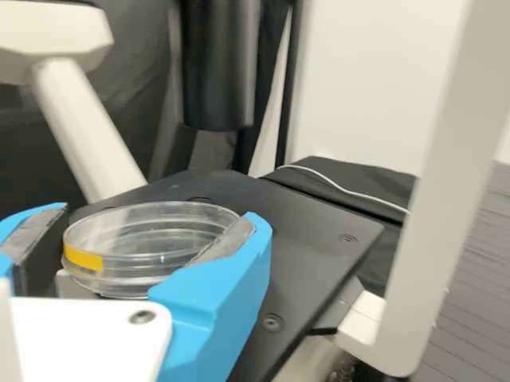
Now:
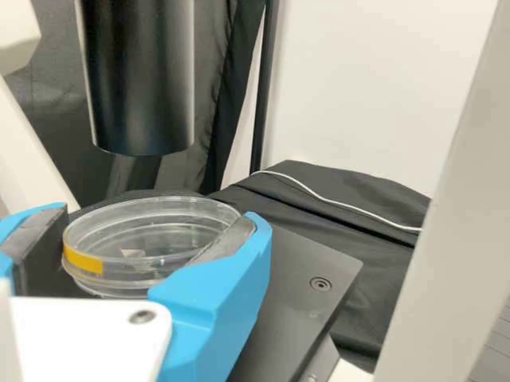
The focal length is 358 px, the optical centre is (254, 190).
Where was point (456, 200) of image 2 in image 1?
[439, 142]
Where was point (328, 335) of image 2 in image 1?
[355, 276]
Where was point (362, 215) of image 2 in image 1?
[384, 205]
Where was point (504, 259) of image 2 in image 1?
[471, 179]
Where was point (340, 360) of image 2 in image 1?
[364, 291]
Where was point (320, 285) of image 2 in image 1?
[347, 240]
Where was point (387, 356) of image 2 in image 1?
[397, 261]
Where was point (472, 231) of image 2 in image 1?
[449, 162]
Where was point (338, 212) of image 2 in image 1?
[360, 202]
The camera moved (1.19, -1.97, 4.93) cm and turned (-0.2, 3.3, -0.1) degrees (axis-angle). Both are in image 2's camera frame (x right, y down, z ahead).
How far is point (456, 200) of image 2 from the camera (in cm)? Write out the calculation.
In image 1: (439, 142)
Lens distortion: small
With the camera's turn undone = (439, 142) rotated by (0.2, -3.3, 0.1) degrees = (414, 142)
Shift in y = 142 - 200 = -58 px
Pixels from centre = 142 - 190 = -48 px
Depth = (focal length * move down - pixels from centre * move ahead) / shift = (358 * (-1.97) - (-48) * 4.93) / (-58) = (-705.26 - (-236.64)) / (-58) = -468.62 / (-58) = 8.1 cm
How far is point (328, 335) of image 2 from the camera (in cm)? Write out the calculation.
In image 1: (355, 276)
Lens distortion: small
With the camera's turn undone = (355, 276) rotated by (0.2, -3.3, 0.1) degrees = (333, 274)
Shift in y = 274 - 335 = -61 px
Pixels from centre = 274 - 190 = 84 px
Depth = (focal length * move down - pixels from centre * move ahead) / shift = (358 * (-1.97) - 84 * 4.93) / (-61) = (-705.26 - 414.12) / (-61) = -1119.38 / (-61) = 18.4 cm
